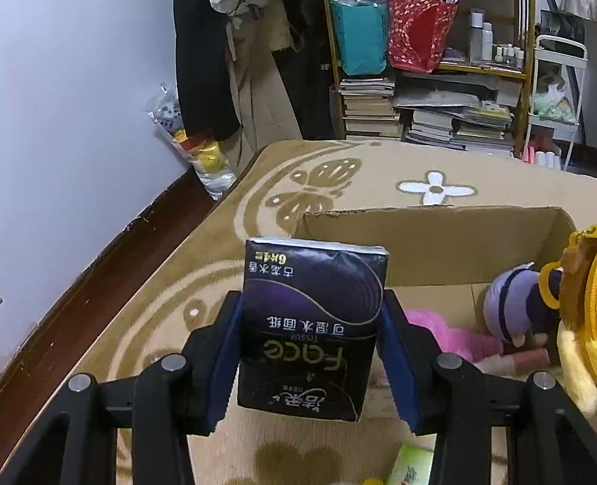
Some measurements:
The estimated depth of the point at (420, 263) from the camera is 12in.
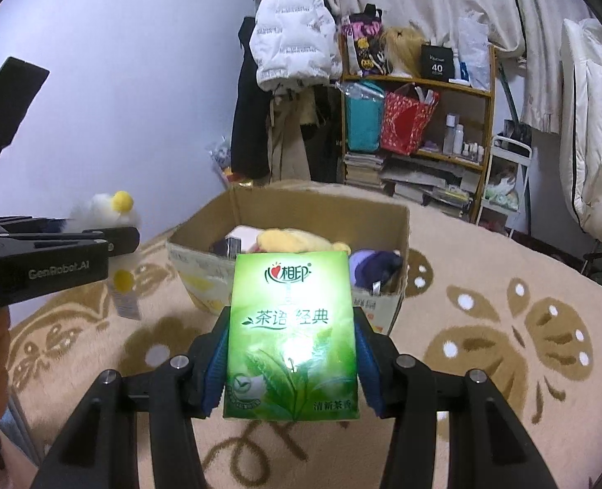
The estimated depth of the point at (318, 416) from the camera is 3in.
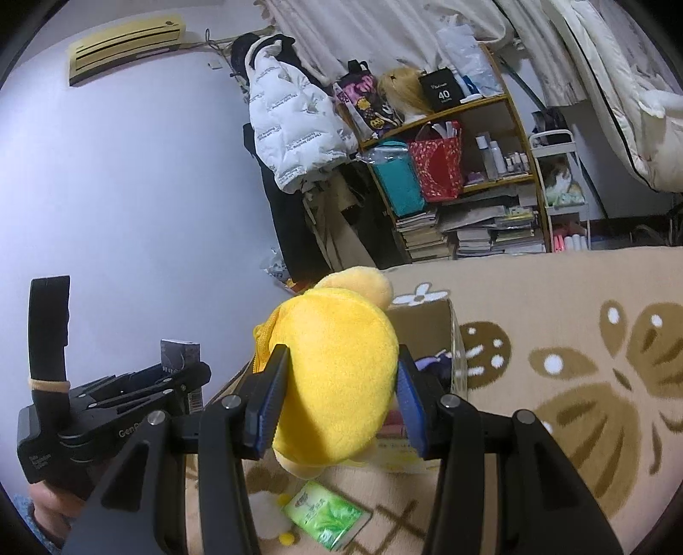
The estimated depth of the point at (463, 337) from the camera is 13in.
